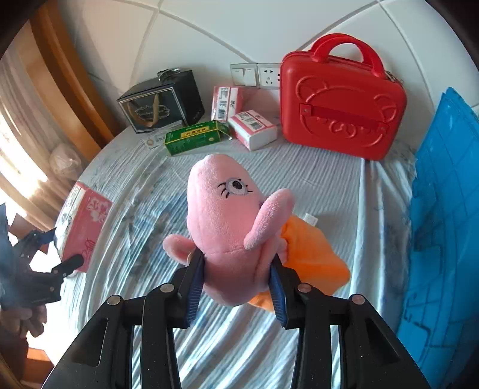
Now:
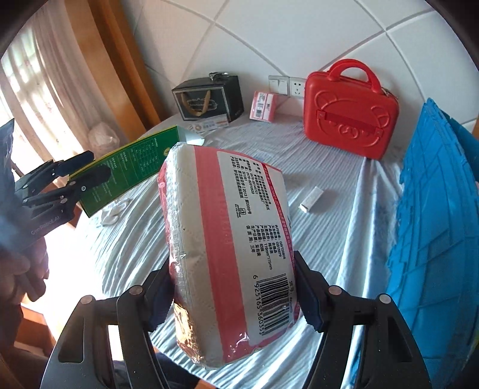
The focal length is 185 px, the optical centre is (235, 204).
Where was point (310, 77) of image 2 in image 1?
[286, 60]
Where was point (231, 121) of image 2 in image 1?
[189, 127]
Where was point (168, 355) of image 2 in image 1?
out of view
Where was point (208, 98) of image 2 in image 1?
[157, 103]
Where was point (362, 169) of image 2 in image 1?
[362, 176]
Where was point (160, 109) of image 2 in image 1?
[112, 122]
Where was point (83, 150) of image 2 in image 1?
[47, 177]
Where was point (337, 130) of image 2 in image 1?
[328, 127]
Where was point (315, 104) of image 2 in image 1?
[296, 95]
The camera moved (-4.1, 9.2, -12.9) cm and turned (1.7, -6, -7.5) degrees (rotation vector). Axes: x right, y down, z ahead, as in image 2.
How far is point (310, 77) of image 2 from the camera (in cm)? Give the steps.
In image 1: (286, 60)
Lens distortion: too large to triangulate
Estimated depth: about 40.6 cm
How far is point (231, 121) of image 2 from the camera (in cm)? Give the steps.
In image 1: (189, 127)
Lens distortion: too large to triangulate
Estimated depth: about 70.5 cm
